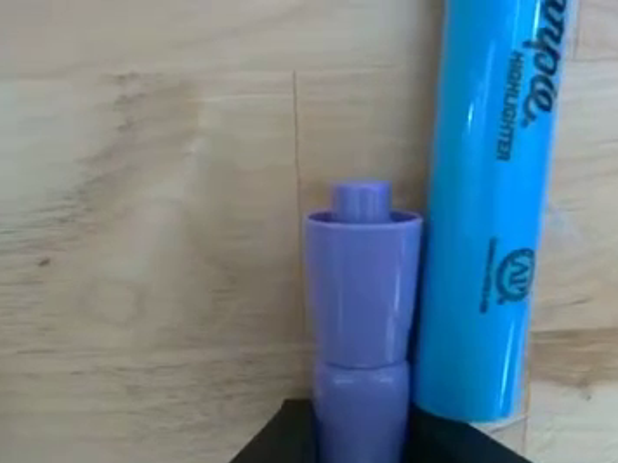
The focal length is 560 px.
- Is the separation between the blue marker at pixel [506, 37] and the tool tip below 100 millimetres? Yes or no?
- Yes
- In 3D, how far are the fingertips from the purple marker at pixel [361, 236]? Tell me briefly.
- Around 43 millimetres to the purple marker at pixel [361, 236].
